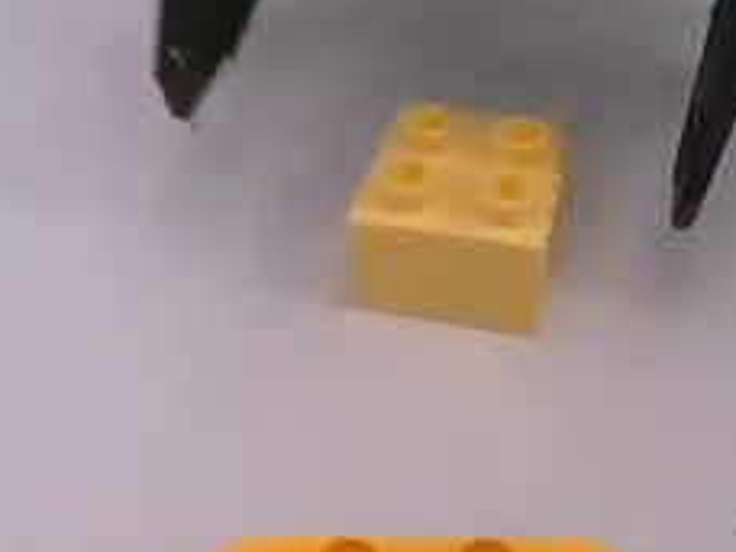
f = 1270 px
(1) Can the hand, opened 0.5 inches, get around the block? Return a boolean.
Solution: False
